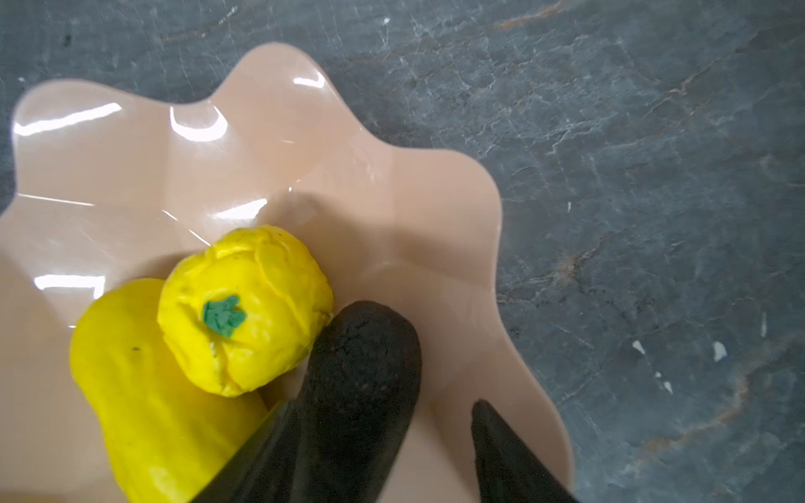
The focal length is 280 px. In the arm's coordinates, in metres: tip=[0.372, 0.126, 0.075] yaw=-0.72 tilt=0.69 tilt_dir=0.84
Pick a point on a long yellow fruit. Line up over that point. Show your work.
Long yellow fruit: pixel (174, 430)
Spot straight below the gripper: (384, 401)
Offset right in the picture ≈ -0.075 m
Offset up in the picture ≈ -0.007 m
Picture right, in the arm's axes = (cos(yaw), sin(yaw)) = (cos(-0.72), sin(-0.72)) = (0.752, -0.659)
Picture up, in the arm's axes = (-sin(yaw), cos(yaw)) = (0.659, 0.752)
Move = offset right · picture right + offset up · picture up = -0.075 · (0.752, -0.659) + (-0.007) · (0.659, 0.752) = (-0.061, 0.044) m
New position = tip + move = (0.372, 0.126) + (-0.061, 0.044) = (0.311, 0.170) m
Distance to move = √((-0.061)² + 0.044²) = 0.075 m
Lined up already (within 0.02 m)? 0.075 ≥ 0.02, so no
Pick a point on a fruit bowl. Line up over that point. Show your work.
Fruit bowl: pixel (141, 175)
Spot straight below the gripper: (384, 401)
Offset right in the picture ≈ -0.113 m
Offset up in the picture ≈ 0.091 m
Picture right, in the arm's axes = (cos(yaw), sin(yaw)) = (cos(-0.72), sin(-0.72)) = (0.752, -0.659)
Picture up, in the arm's axes = (-sin(yaw), cos(yaw)) = (0.659, 0.752)
Move = offset right · picture right + offset up · picture up = -0.113 · (0.752, -0.659) + 0.091 · (0.659, 0.752) = (-0.025, 0.143) m
New position = tip + move = (0.372, 0.126) + (-0.025, 0.143) = (0.347, 0.269) m
Distance to move = √((-0.025)² + 0.143²) = 0.145 m
Lined up already (within 0.02 m)? 0.145 ≥ 0.02, so no
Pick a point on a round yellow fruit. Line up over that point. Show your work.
Round yellow fruit: pixel (247, 296)
Spot straight below the gripper: (384, 401)
Offset right in the picture ≈ -0.048 m
Offset up in the picture ≈ 0.036 m
Picture right, in the arm's axes = (cos(yaw), sin(yaw)) = (cos(-0.72), sin(-0.72)) = (0.752, -0.659)
Picture up, in the arm's axes = (-sin(yaw), cos(yaw)) = (0.659, 0.752)
Move = offset right · picture right + offset up · picture up = -0.048 · (0.752, -0.659) + 0.036 · (0.659, 0.752) = (-0.012, 0.059) m
New position = tip + move = (0.372, 0.126) + (-0.012, 0.059) = (0.360, 0.185) m
Distance to move = √((-0.012)² + 0.059²) = 0.060 m
Lined up already (within 0.02 m)? 0.060 ≥ 0.02, so no
